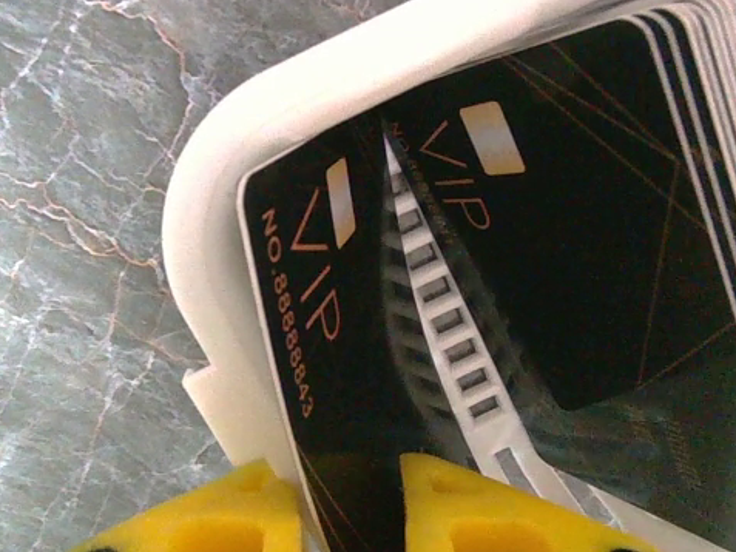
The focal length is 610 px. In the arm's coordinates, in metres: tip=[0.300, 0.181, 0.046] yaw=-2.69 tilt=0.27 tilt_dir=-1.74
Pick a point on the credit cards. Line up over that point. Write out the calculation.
Credit cards: at (664, 201)
Spot straight below the gripper: (363, 483)
Gap right in the image ≈ 0.030 m
Gap up in the image ≈ 0.046 m
Image right, in the arm's axes = (cos(yaw), sin(yaw)) = (cos(-2.69), sin(-2.69)) = (-0.900, -0.436)
Image up, in the arm's axes = (-sin(yaw), cos(yaw)) = (0.436, -0.900)
Move = gap right * image right + gap up * image up = 0.030 * (-0.900, -0.436) + 0.046 * (0.436, -0.900) = (-0.007, -0.054) m
Target = tip + move = (0.300, 0.181) + (-0.007, -0.054) = (0.293, 0.127) m
Distance to move = sqrt((-0.007)^2 + (-0.054)^2) = 0.054 m
Lined up already (within 0.02 m)? 0.054 >= 0.02, so no
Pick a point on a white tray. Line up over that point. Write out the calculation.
White tray: at (371, 54)
Spot straight below the gripper: (363, 483)
Gap right in the image ≈ -0.001 m
Gap up in the image ≈ 0.062 m
Image right, in the arm's axes = (cos(yaw), sin(yaw)) = (cos(-2.69), sin(-2.69)) = (-0.900, -0.436)
Image up, in the arm's axes = (-sin(yaw), cos(yaw)) = (0.436, -0.900)
Move = gap right * image right + gap up * image up = -0.001 * (-0.900, -0.436) + 0.062 * (0.436, -0.900) = (0.028, -0.055) m
Target = tip + move = (0.300, 0.181) + (0.028, -0.055) = (0.328, 0.126) m
Distance to move = sqrt(0.028^2 + (-0.055)^2) = 0.062 m
Lined up already (within 0.02 m)? 0.062 >= 0.02, so no
